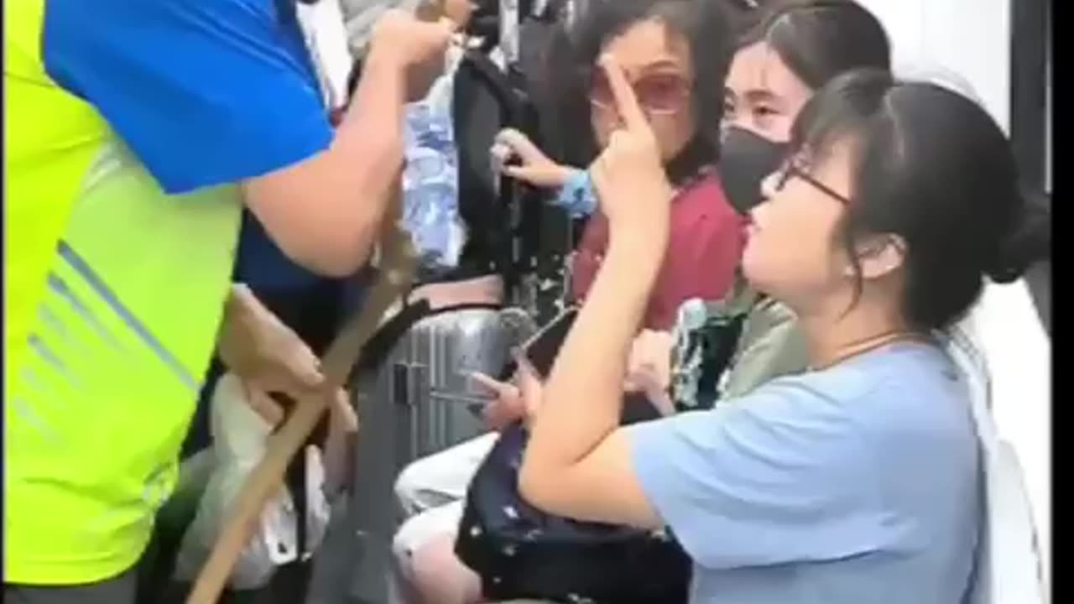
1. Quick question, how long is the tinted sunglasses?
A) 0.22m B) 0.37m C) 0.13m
C
